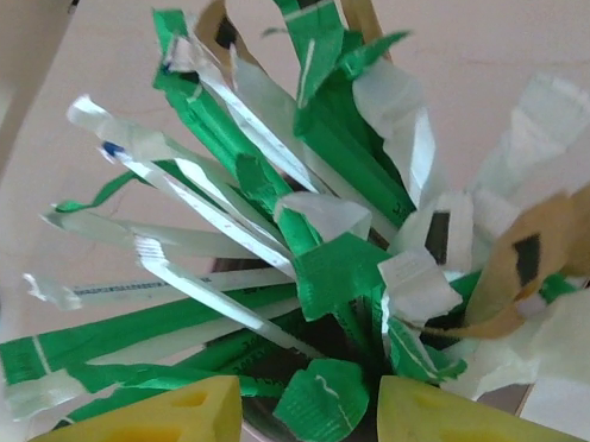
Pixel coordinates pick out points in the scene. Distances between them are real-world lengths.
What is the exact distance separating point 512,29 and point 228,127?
26.5cm

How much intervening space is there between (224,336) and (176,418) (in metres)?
0.10

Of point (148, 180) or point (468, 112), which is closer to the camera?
point (148, 180)

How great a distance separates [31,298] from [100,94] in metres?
0.22

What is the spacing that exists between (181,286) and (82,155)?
39.6 centimetres

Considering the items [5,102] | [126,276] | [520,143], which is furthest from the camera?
[5,102]

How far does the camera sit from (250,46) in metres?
0.41

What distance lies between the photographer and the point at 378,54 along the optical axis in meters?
0.10

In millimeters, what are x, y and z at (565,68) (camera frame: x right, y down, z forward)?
(166, -94, 284)

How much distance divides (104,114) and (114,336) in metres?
0.07

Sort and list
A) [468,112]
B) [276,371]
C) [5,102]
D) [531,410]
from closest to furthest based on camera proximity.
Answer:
[276,371], [531,410], [468,112], [5,102]

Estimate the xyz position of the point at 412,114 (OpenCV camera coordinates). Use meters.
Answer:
(0.027, -0.024, 0.107)

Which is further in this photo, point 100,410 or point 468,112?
point 468,112

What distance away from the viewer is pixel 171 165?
0.14 meters

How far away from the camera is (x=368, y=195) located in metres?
0.11

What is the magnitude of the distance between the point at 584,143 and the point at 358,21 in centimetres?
22.8

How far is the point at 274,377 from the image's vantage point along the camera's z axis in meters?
0.17

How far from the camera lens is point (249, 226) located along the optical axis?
145 mm

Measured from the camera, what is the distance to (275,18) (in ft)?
1.31

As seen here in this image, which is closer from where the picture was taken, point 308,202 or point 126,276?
point 308,202

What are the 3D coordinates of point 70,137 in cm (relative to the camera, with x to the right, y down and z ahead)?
(-23.3, -8.7, 49.0)

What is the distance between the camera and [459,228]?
0.08 meters

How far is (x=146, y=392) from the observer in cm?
13.7
